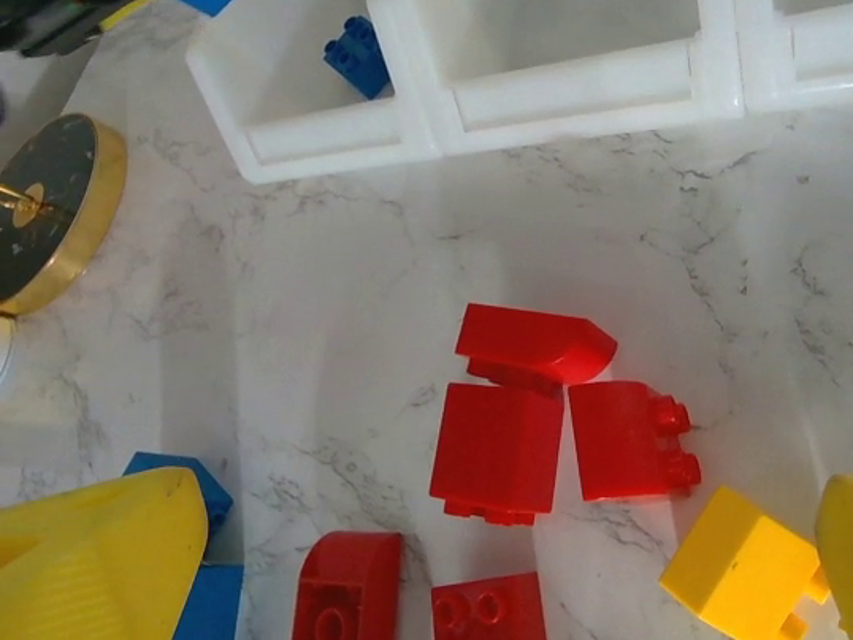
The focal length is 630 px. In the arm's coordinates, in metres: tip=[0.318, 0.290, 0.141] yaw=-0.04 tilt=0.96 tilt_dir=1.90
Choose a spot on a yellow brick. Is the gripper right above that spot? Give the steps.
Yellow brick: at (742, 569)
Going straight down, the gripper lands at: (673, 530)
Gap right in the picture ≈ 0.016 m
Gap up in the picture ≈ -0.009 m
Picture right, in the arm's axes = (cos(yaw), sin(yaw)) = (cos(-0.04), sin(-0.04)) = (0.999, -0.040)
Picture up, in the arm's axes = (-sin(yaw), cos(yaw)) = (0.040, 0.999)
Move = gap right × picture right + gap up × picture up = 0.016 × (0.999, -0.040) + (-0.009) × (0.040, 0.999) = (0.016, -0.010) m
New position = tip + move = (0.318, 0.290) + (0.016, -0.010) = (0.334, 0.280) m
Length of the move = √(0.016² + (-0.010)²) = 0.019 m
Lined up (within 0.02 m)? 0.019 < 0.02, so yes
